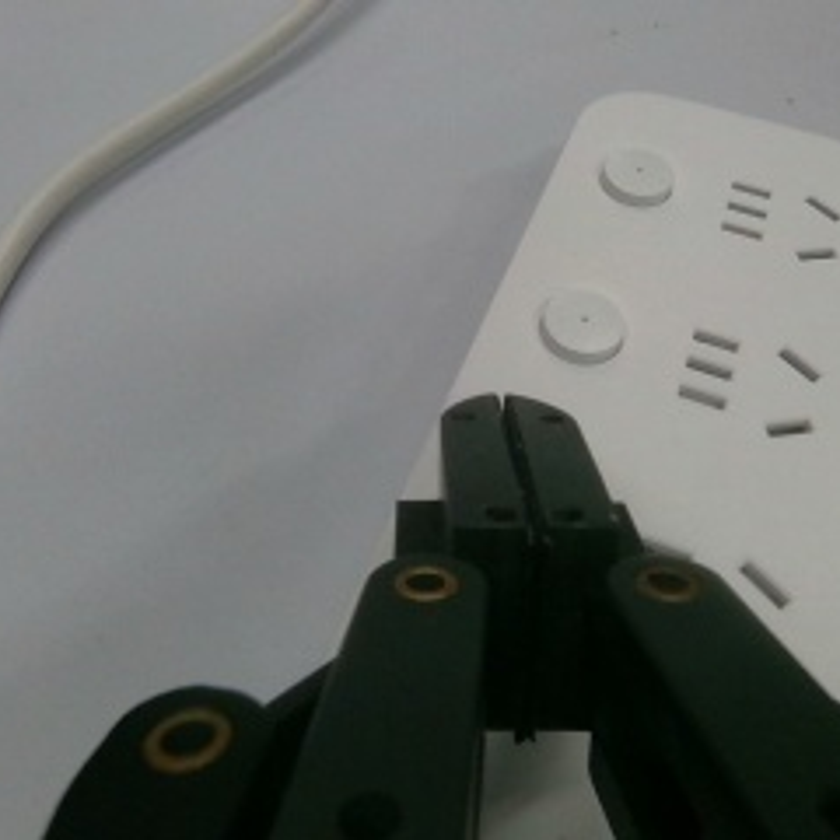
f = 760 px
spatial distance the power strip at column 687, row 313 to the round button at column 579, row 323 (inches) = 0.8
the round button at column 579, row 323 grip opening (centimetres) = 1.5
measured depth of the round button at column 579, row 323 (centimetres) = 13.1
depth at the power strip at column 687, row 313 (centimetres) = 13.5
